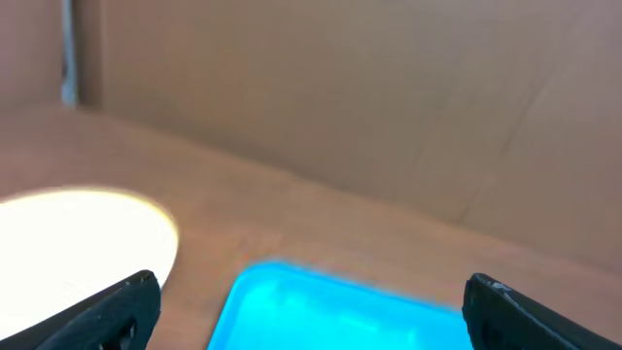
Query: What's the as-the-crow-flies distance from the plates seen at [67, 254] to pixel [498, 232]? I need it in centimetres. Digits only.
Result: 71.2
Query: Say the depth of the tray seen at [291, 291]. I need it in centimetres. Digits only.
Result: 34.7
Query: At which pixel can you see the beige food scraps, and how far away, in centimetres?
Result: can't see any beige food scraps
